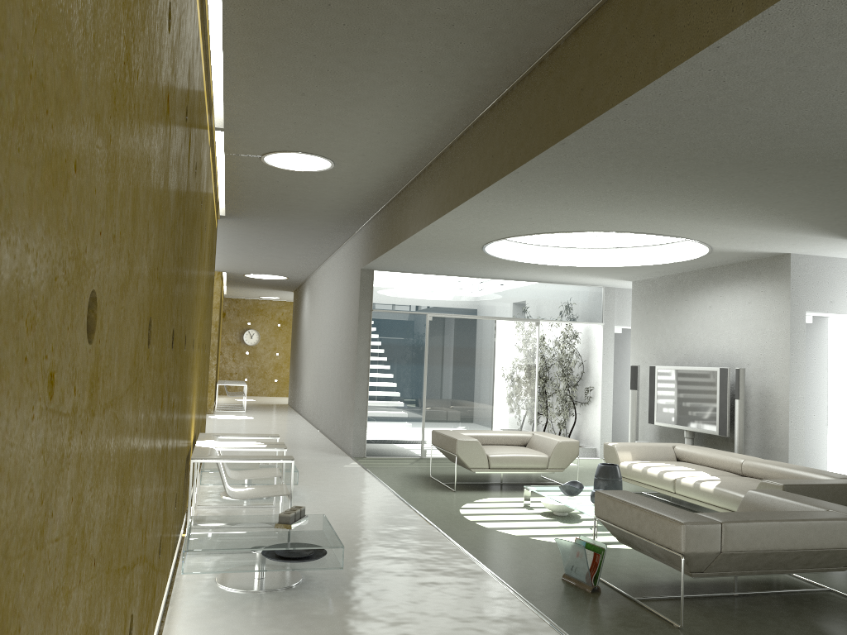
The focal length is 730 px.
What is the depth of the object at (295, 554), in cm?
446.6
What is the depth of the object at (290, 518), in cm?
482.2
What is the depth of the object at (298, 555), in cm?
446.6
